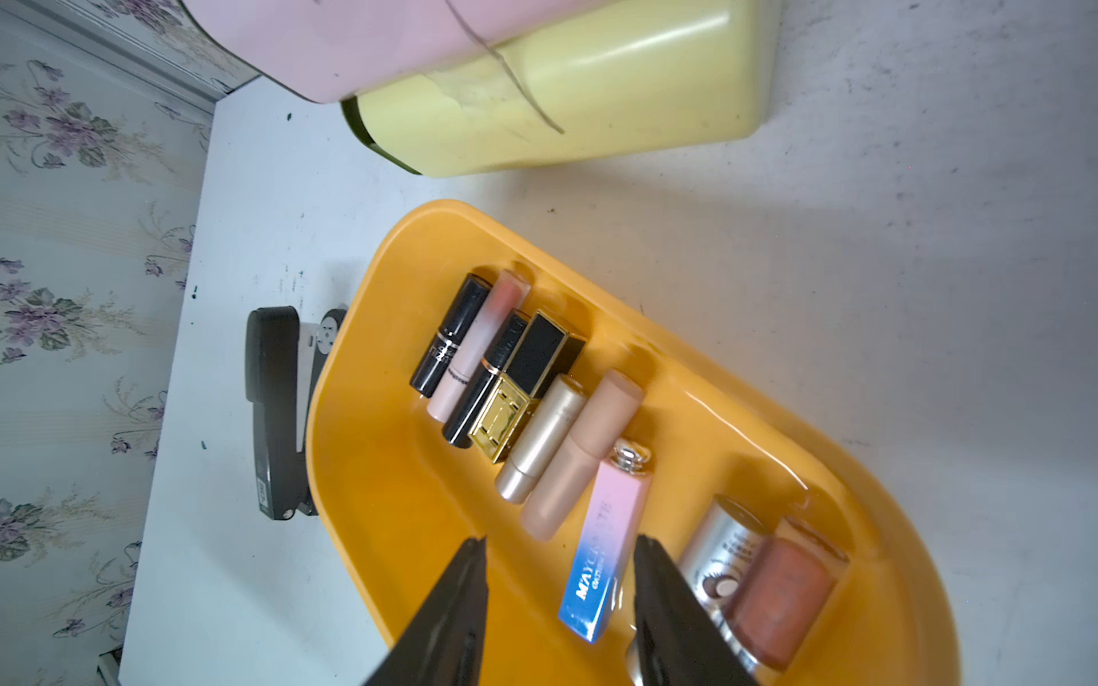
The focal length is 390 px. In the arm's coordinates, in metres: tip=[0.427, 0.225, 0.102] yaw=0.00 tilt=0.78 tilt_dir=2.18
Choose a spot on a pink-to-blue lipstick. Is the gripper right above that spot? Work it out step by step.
Pink-to-blue lipstick: pixel (605, 533)
Going straight down, the gripper lands at: (651, 493)
Offset right in the picture: about -0.018 m
Offset up in the picture: about -0.017 m
Picture right, in the arm's axes = (cos(yaw), sin(yaw)) = (cos(0.00), sin(0.00)) = (1.000, 0.000)
Picture up, in the arm's axes = (-sin(yaw), cos(yaw)) = (0.000, 1.000)
Move = offset right * picture right + offset up * picture up = -0.018 * (1.000, 0.000) + (-0.017) * (0.000, 1.000) = (-0.018, -0.017) m
Goal = tip + move = (0.427, 0.225) + (-0.018, -0.017) = (0.409, 0.208) m
Distance to move = sqrt((-0.018)^2 + (-0.017)^2) = 0.025 m
Lined up (within 0.02 m)? 0.025 >= 0.02, so no
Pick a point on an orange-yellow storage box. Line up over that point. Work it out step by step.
Orange-yellow storage box: pixel (387, 463)
Going straight down, the gripper lands at: (651, 493)
Offset right in the picture: about -0.160 m
Offset up in the picture: about 0.000 m
Picture right, in the arm's axes = (cos(yaw), sin(yaw)) = (cos(0.00), sin(0.00)) = (1.000, 0.000)
Picture up, in the arm's axes = (-sin(yaw), cos(yaw)) = (0.000, 1.000)
Move = offset right * picture right + offset up * picture up = -0.160 * (1.000, 0.000) + 0.000 * (0.000, 1.000) = (-0.160, 0.000) m
Goal = tip + move = (0.427, 0.225) + (-0.160, 0.000) = (0.267, 0.225) m
Distance to move = sqrt((-0.160)^2 + 0.000^2) = 0.160 m
Lined up already (within 0.02 m)? 0.160 >= 0.02, so no
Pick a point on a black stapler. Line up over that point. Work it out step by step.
Black stapler: pixel (273, 415)
Going straight down, the gripper lands at: (651, 493)
Offset right in the picture: about -0.263 m
Offset up in the picture: about 0.026 m
Picture right, in the arm's axes = (cos(yaw), sin(yaw)) = (cos(0.00), sin(0.00)) = (1.000, 0.000)
Picture up, in the arm's axes = (-sin(yaw), cos(yaw)) = (0.000, 1.000)
Move = offset right * picture right + offset up * picture up = -0.263 * (1.000, 0.000) + 0.026 * (0.000, 1.000) = (-0.263, 0.026) m
Goal = tip + move = (0.427, 0.225) + (-0.263, 0.026) = (0.164, 0.251) m
Distance to move = sqrt((-0.263)^2 + 0.026^2) = 0.264 m
Lined up already (within 0.02 m)? 0.264 >= 0.02, so no
